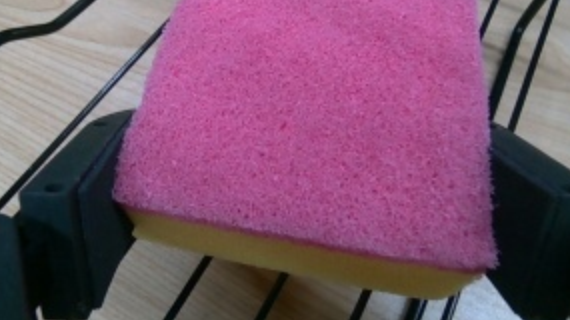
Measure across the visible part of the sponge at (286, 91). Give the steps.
Actual size ≈ 6.8 cm
Opposite edges: (145, 91), (485, 91)
Size in pixels = 485 - 145 = 340 px
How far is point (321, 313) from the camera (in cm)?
12.7
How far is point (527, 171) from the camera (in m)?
0.072
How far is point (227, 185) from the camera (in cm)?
7.7
